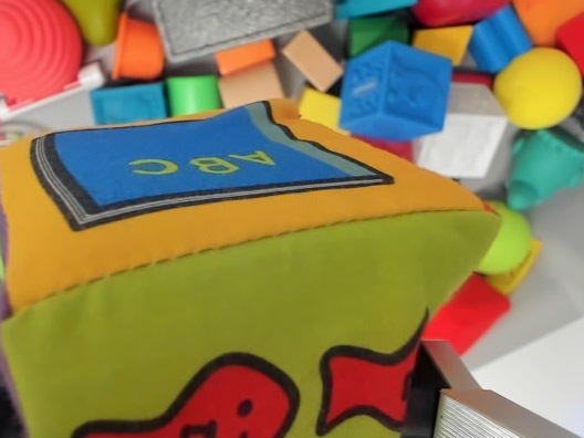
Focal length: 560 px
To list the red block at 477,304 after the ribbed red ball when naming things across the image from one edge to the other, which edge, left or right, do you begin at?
left

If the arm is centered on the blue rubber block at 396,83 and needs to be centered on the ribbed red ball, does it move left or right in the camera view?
left

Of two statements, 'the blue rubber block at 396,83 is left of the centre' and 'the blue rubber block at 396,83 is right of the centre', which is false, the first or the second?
the first

